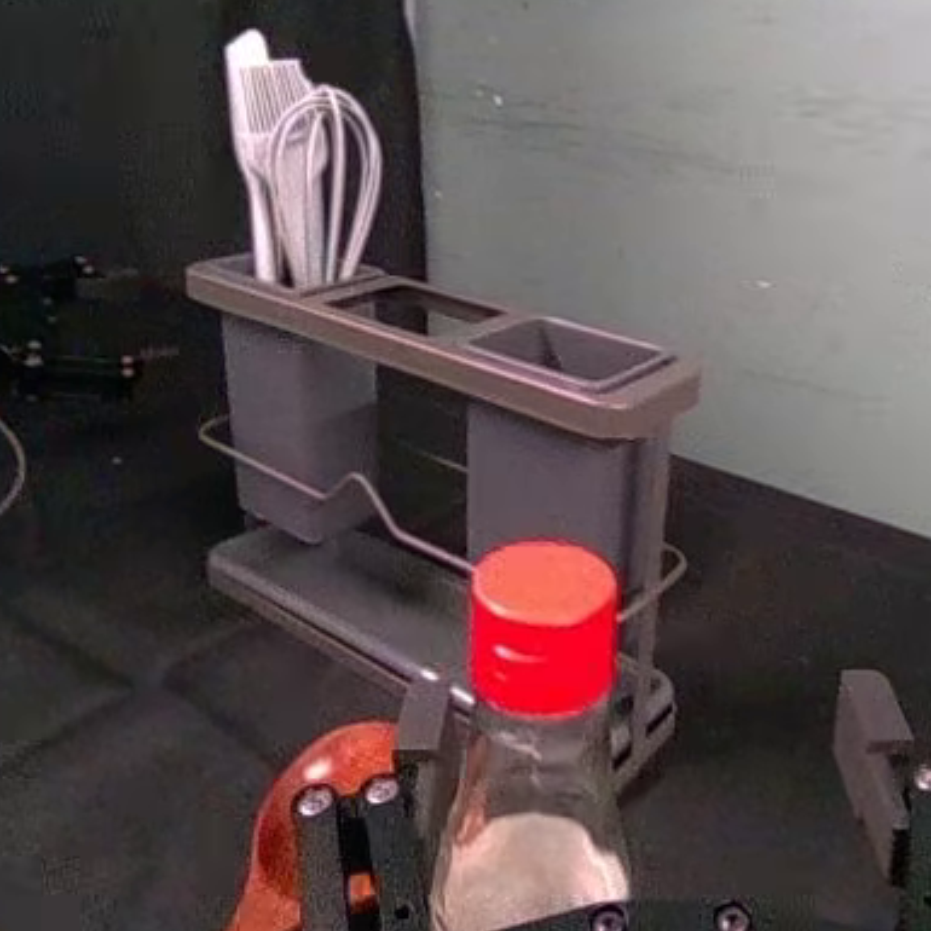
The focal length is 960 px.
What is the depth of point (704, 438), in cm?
96.7
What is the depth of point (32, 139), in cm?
86.4
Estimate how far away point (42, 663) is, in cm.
40.9
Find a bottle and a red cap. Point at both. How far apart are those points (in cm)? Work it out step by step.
Bottle: at (530, 849), depth ≈ 18.4 cm
Red cap: at (542, 596), depth ≈ 18.2 cm
Offset across the image ≈ 5.0 cm
Depth offset = 18.4 - 18.2 = 0.2 cm
Total distance = sqrt(offset across the image^2 + depth offset^2) = sqrt(5.0^2 + 0.2^2) = 5.0 cm
